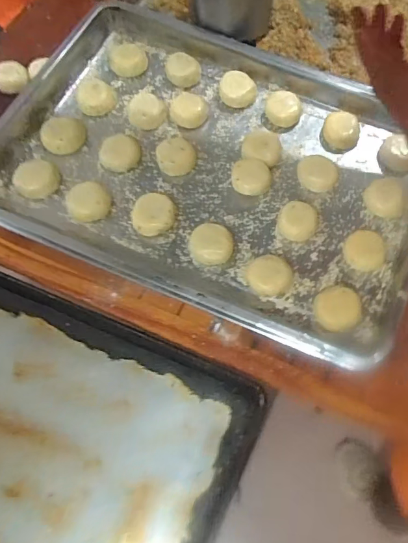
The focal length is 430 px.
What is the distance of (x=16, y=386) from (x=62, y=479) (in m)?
0.145

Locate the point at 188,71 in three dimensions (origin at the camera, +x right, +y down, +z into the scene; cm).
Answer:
(-1.8, -31.9, 69.1)

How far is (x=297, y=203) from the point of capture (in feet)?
1.885

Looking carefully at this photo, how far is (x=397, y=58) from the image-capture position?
33.9cm

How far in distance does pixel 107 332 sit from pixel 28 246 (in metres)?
0.163

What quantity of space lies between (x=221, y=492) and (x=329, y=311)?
0.281 metres

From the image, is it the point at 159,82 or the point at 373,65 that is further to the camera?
the point at 159,82

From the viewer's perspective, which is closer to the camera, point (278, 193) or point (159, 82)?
point (278, 193)

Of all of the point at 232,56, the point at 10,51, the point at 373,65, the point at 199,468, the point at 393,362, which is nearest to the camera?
the point at 373,65

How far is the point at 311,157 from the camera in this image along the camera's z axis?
1.970 feet

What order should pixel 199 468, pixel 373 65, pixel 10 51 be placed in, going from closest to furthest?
pixel 373 65 → pixel 199 468 → pixel 10 51

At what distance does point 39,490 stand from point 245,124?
0.583m

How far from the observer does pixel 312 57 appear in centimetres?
72.6

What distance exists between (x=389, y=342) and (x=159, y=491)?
0.358m

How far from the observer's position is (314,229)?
0.578 m

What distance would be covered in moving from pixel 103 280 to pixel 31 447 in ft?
0.788

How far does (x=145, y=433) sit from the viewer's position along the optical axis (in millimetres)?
622

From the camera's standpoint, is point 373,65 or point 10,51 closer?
point 373,65

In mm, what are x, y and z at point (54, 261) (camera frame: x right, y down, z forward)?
(-198, -16, 650)

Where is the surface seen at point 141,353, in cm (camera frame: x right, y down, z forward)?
(-8.2, 11.6, 65.5)

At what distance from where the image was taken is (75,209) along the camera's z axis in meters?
0.634

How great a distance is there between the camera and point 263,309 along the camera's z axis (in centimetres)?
55.6

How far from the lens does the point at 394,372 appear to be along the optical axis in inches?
20.86
